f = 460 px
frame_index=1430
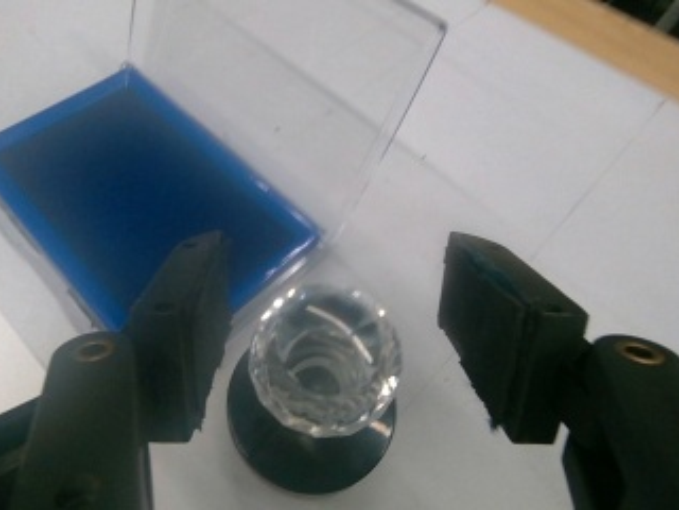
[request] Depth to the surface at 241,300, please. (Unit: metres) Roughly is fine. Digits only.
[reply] 0.16
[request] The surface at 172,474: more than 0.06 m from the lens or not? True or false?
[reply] true
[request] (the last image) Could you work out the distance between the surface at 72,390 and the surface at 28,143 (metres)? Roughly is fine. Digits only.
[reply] 0.17
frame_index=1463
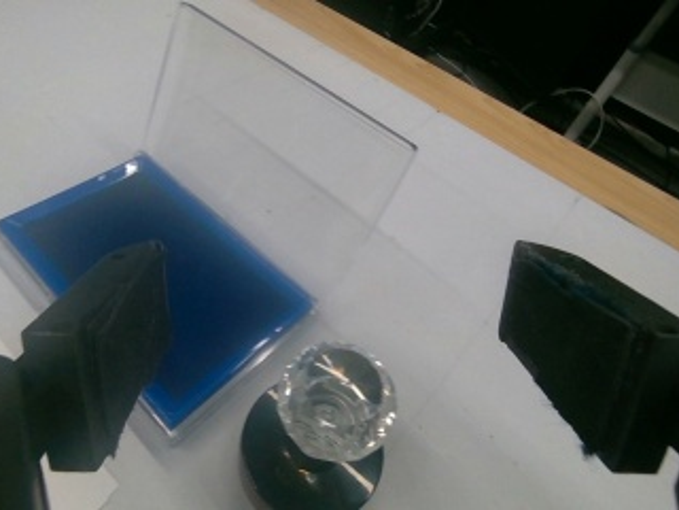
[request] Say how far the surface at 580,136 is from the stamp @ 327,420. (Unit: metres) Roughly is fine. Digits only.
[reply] 1.70
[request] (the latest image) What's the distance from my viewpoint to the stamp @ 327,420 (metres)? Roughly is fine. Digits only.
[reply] 0.13
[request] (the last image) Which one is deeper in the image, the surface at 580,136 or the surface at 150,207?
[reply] surface at 580,136
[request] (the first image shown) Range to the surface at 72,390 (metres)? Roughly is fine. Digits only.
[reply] 0.06
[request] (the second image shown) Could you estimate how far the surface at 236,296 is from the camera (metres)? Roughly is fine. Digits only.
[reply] 0.21
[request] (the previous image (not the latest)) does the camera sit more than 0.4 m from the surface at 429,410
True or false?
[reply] false
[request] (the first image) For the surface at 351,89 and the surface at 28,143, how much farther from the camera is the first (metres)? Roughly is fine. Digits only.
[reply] 0.06
